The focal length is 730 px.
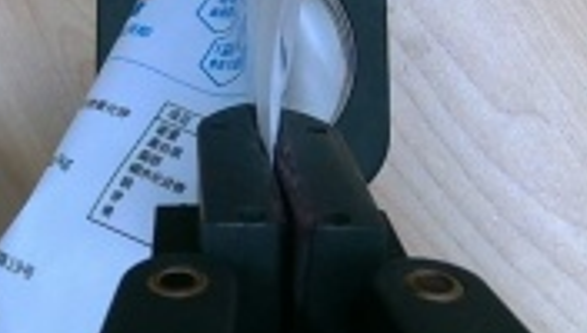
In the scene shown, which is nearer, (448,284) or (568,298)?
(448,284)

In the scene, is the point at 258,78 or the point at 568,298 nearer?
the point at 258,78

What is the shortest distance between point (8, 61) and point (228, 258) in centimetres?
20.4

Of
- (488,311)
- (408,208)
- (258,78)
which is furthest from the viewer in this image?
(408,208)

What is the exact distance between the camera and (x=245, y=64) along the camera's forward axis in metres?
0.12

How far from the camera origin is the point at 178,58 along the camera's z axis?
0.12 meters

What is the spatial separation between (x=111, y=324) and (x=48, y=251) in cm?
6.0

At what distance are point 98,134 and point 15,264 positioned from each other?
0.089 feet

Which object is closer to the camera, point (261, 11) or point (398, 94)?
point (261, 11)

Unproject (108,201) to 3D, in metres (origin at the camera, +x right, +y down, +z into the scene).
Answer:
(-0.032, 0.006, 0.122)

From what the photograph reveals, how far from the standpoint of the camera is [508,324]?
0.07m

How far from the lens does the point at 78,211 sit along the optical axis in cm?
12.2

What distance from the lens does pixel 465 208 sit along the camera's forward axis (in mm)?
269

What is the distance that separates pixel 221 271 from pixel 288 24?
1.74 inches

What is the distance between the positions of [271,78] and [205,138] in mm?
13

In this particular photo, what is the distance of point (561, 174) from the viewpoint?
273 millimetres

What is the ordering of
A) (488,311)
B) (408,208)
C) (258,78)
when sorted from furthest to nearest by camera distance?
(408,208) > (258,78) > (488,311)

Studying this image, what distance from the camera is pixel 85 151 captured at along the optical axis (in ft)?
0.41

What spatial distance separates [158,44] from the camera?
122 mm

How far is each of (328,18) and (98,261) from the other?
0.322ft

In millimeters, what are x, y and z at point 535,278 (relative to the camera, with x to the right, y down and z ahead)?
(84, 39, 270)

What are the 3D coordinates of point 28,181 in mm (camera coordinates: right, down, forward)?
(-95, 5, 251)

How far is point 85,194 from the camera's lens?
0.12 metres
